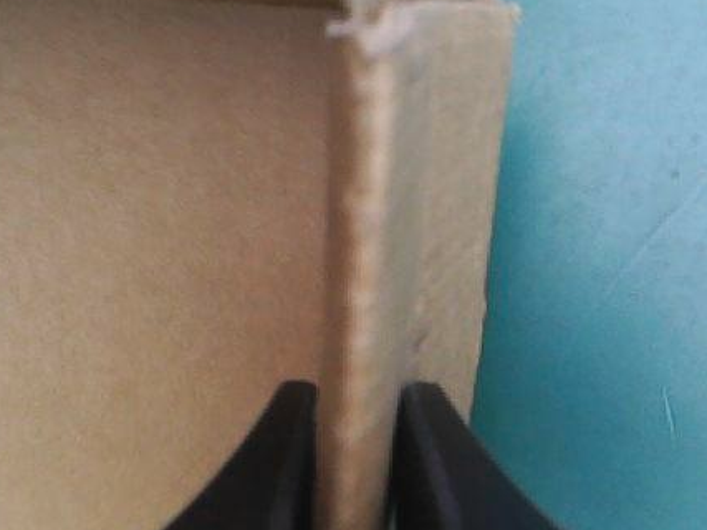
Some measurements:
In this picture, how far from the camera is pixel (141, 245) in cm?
20.6 cm
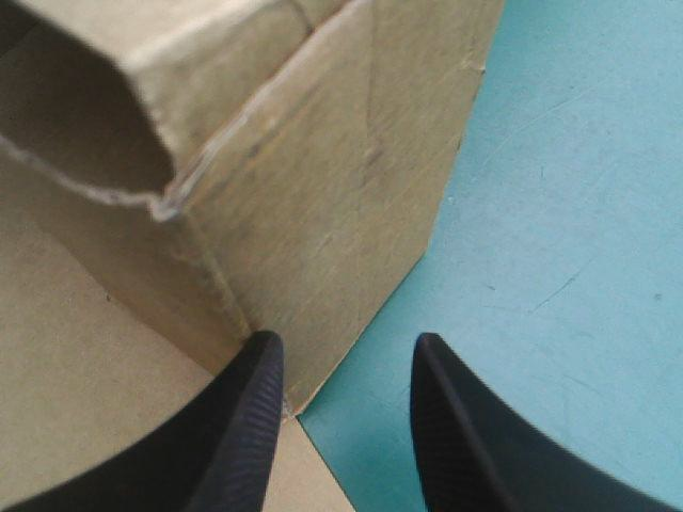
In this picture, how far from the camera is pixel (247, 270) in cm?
10.4 cm
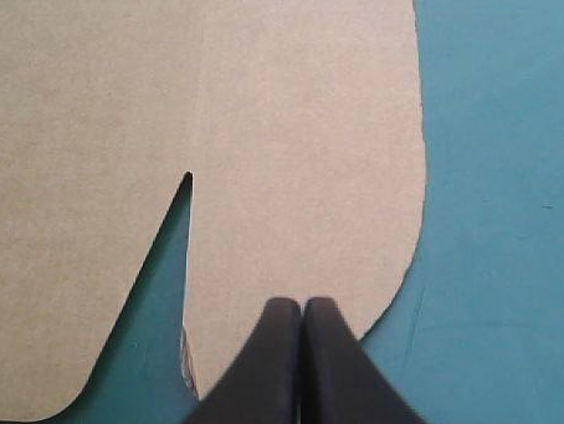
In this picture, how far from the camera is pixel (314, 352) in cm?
9.7 cm
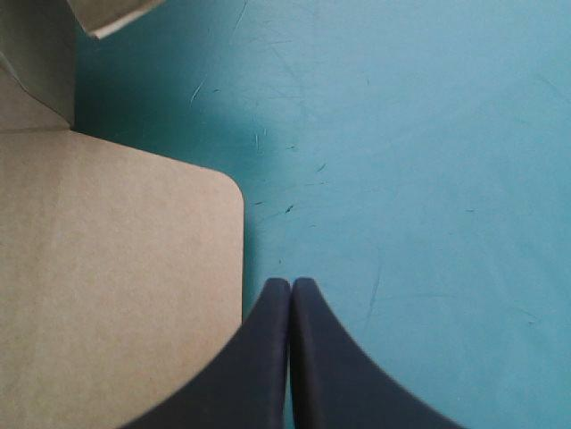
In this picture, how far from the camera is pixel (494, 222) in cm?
24.2 cm
